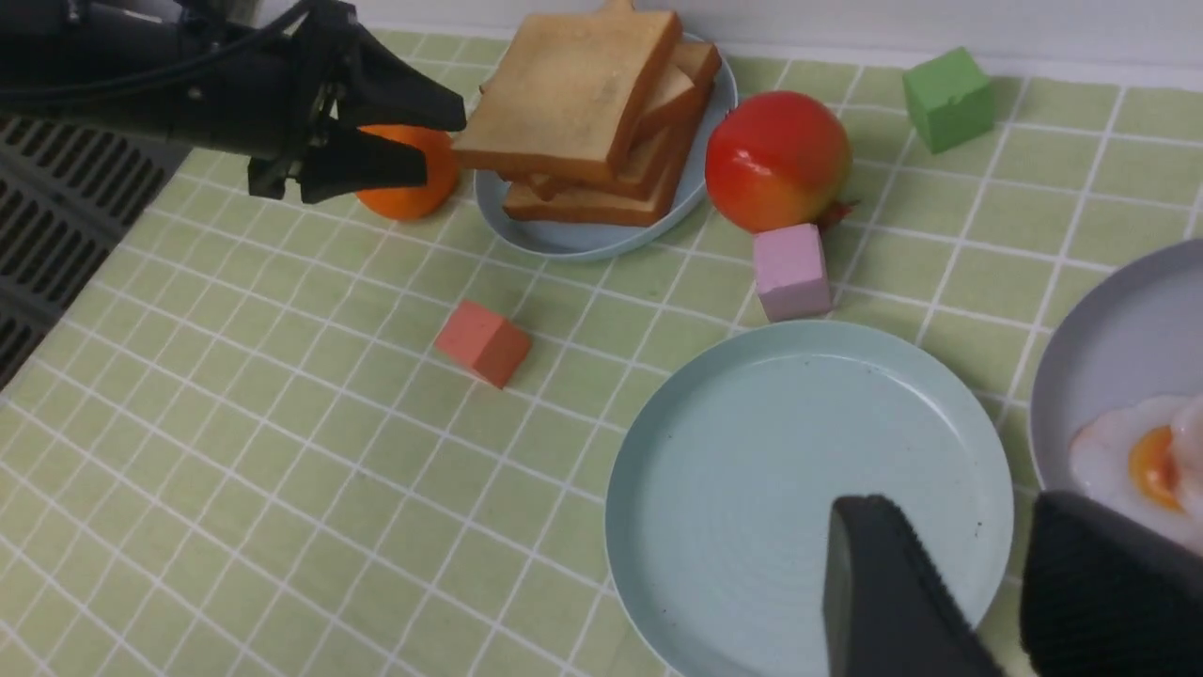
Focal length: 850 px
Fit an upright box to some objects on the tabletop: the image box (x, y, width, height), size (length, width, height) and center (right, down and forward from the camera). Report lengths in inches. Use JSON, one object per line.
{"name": "pink cube", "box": [754, 224, 78, 99], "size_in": [1.4, 1.4, 1.5], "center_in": [4.0, -1.3, 17.7]}
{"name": "green cube", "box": [903, 47, 92, 107], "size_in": [1.6, 1.4, 1.4], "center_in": [7.4, -4.9, 18.3]}
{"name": "orange cube", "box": [435, 301, 97, 87], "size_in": [1.5, 1.4, 1.4], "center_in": [-2.8, 0.2, 20.2]}

